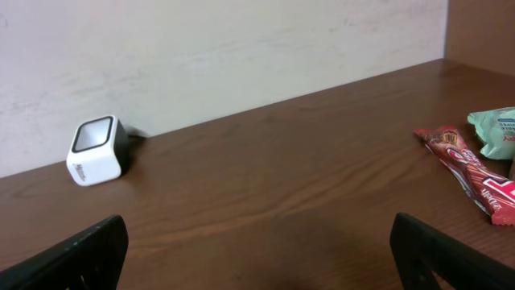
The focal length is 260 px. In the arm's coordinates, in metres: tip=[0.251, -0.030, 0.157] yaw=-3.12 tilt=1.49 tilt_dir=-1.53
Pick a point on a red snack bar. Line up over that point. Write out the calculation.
Red snack bar: pixel (488, 188)
Where the gripper would land: below the picture
Offset right in the picture ≈ 0.213 m
Offset up in the picture ≈ 0.150 m
Picture right, in the arm's axes = (cos(yaw), sin(yaw)) = (cos(-3.12), sin(-3.12)) = (-1.000, -0.022)
Picture up, in the arm's axes = (-sin(yaw), cos(yaw)) = (0.022, -1.000)
Move = offset right · picture right + offset up · picture up = 0.213 · (-1.000, -0.022) + 0.150 · (0.022, -1.000) = (-0.210, -0.155) m
Target = tip + move = (0.251, -0.030) + (-0.210, -0.155) = (0.041, -0.185) m
Distance to move = √((-0.210)² + (-0.155)²) = 0.261 m
Already lined up (within 0.02 m)? 0.261 ≥ 0.02, so no
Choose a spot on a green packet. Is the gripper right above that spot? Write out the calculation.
Green packet: pixel (494, 122)
Where the gripper would land: below the picture
Offset right in the picture ≈ 0.281 m
Offset up in the picture ≈ 0.240 m
Picture right, in the arm's axes = (cos(yaw), sin(yaw)) = (cos(-3.12), sin(-3.12)) = (-1.000, -0.022)
Picture up, in the arm's axes = (-sin(yaw), cos(yaw)) = (0.022, -1.000)
Move = offset right · picture right + offset up · picture up = 0.281 · (-1.000, -0.022) + 0.240 · (0.022, -1.000) = (-0.276, -0.246) m
Target = tip + move = (0.251, -0.030) + (-0.276, -0.246) = (-0.025, -0.276) m
Distance to move = √((-0.276)² + (-0.246)²) = 0.370 m
Lined up (within 0.02 m)? 0.370 ≥ 0.02, so no
